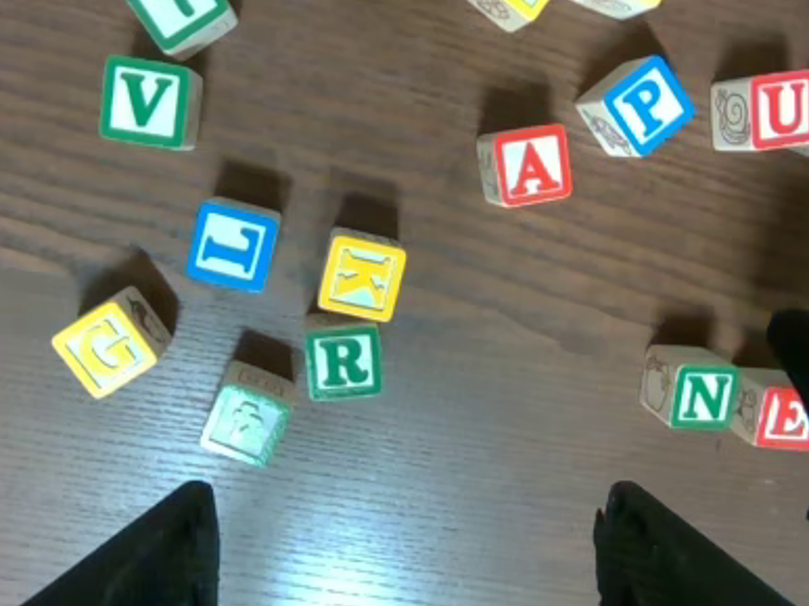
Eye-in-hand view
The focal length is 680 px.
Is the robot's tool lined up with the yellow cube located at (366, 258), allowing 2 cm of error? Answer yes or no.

no

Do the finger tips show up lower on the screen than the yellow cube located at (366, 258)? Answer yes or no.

yes

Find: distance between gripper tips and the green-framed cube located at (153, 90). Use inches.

8.1 in

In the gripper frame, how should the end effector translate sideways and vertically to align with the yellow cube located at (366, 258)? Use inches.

0.5 in to the left, 1.5 in down

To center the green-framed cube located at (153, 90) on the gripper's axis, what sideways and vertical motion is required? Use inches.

3.6 in to the left, 1.0 in up

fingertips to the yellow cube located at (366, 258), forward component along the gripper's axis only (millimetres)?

175 mm

